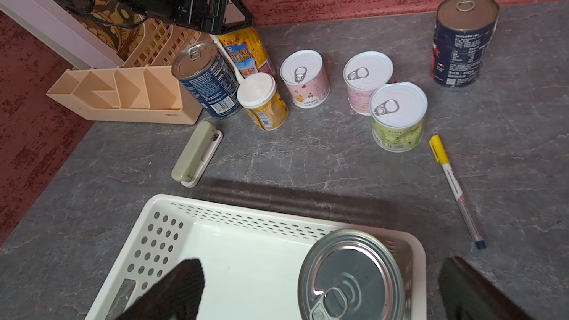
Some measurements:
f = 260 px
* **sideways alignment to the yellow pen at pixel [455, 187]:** 6.8 in right
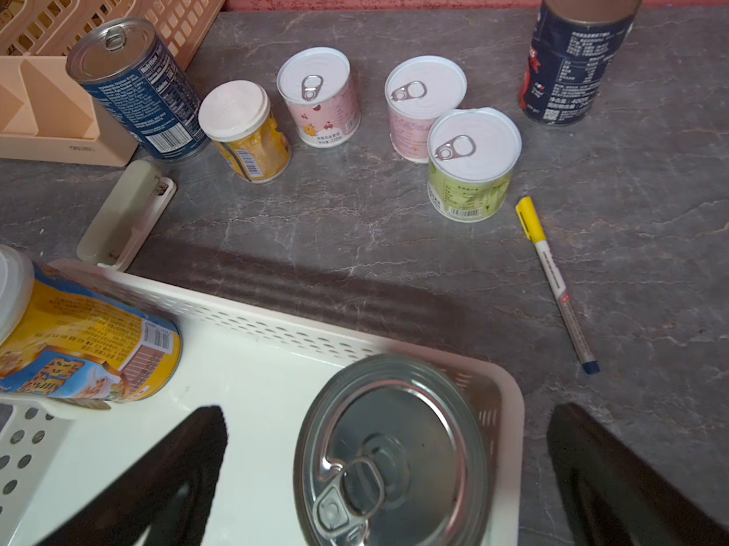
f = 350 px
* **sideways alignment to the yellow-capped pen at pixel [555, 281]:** 5.4 in right
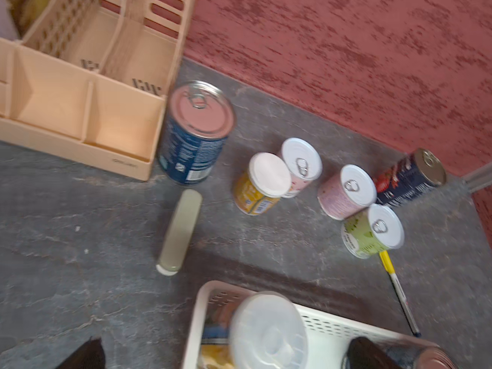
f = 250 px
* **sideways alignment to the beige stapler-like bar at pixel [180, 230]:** 2.2 in left
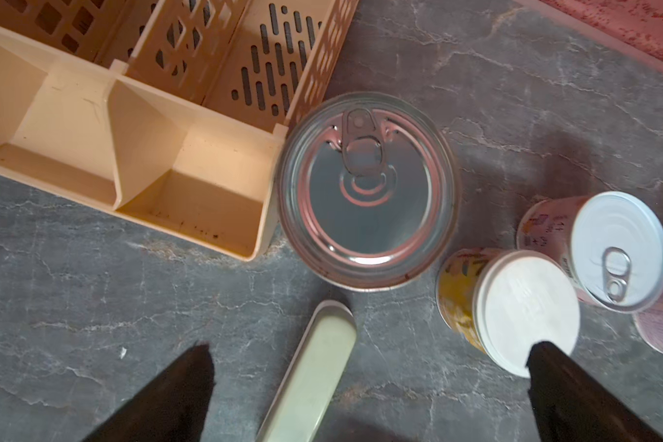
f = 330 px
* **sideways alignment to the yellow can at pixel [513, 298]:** 3.3 in right
